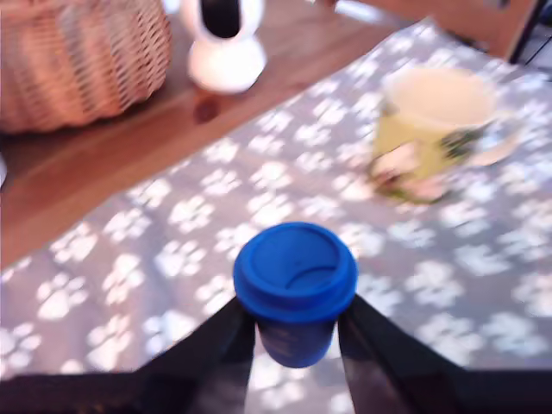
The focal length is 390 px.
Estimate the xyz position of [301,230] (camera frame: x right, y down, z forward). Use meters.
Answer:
(0.008, 0.007, 0.111)

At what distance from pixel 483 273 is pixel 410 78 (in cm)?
14.4

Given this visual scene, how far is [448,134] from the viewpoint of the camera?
25.0cm

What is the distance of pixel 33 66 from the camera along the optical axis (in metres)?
0.300

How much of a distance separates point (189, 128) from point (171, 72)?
0.378 feet

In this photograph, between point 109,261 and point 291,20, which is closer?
point 109,261

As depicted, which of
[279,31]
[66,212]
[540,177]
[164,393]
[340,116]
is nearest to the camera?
[164,393]

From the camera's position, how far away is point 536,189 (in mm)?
327

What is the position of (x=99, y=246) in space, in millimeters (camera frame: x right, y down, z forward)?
(-123, 28, 276)

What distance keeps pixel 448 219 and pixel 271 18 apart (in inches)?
16.30

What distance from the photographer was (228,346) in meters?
0.095

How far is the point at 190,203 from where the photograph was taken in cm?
30.9

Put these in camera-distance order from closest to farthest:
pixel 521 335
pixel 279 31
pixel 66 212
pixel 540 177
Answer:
pixel 521 335 → pixel 66 212 → pixel 540 177 → pixel 279 31

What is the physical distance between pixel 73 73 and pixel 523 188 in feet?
1.247

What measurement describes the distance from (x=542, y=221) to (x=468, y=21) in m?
0.384

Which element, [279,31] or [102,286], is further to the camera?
[279,31]

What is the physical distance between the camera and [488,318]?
24.7 centimetres

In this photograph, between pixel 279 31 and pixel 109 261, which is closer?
pixel 109 261

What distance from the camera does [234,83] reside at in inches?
16.36

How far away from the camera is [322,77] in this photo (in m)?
0.456

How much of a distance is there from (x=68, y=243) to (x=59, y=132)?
0.482 feet

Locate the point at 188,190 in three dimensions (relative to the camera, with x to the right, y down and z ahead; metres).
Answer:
(-0.070, -0.014, 0.319)

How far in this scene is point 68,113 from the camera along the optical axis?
34.6cm
